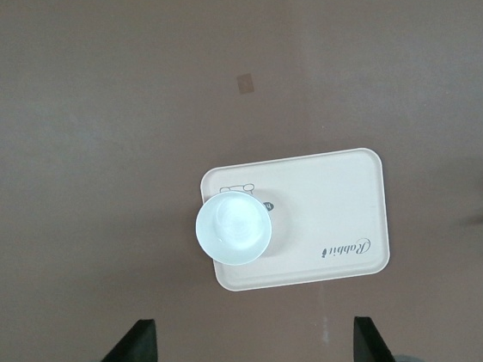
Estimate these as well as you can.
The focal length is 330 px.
what sideways move puts the gripper in line with the white bowl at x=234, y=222? 64 millimeters to the left.
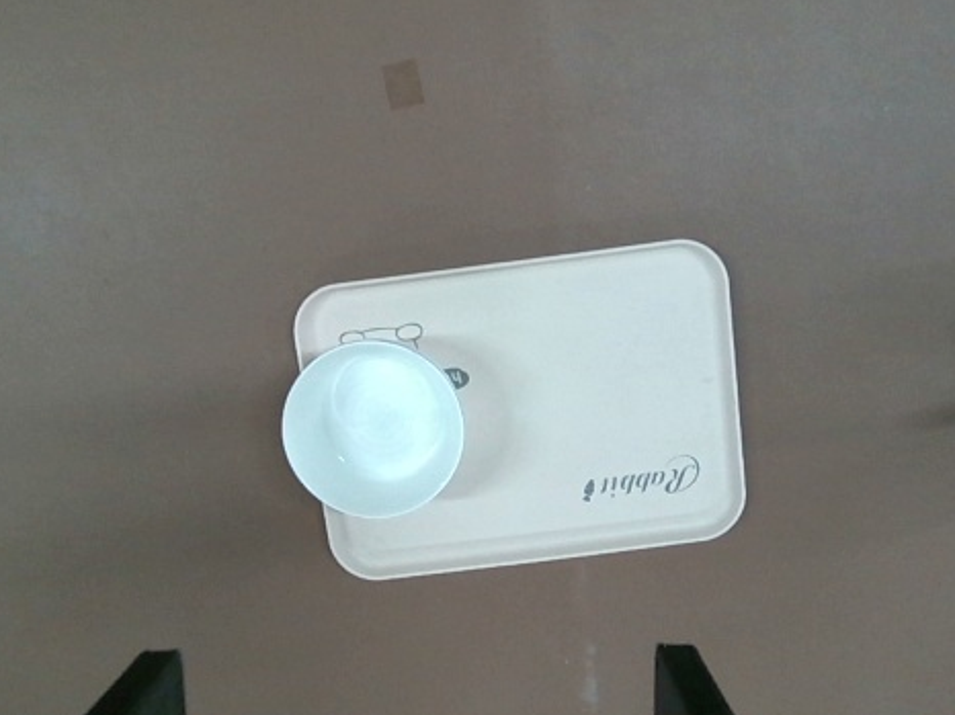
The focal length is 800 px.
what sideways move puts the gripper in line with the white bowl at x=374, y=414? 60 millimeters to the left.
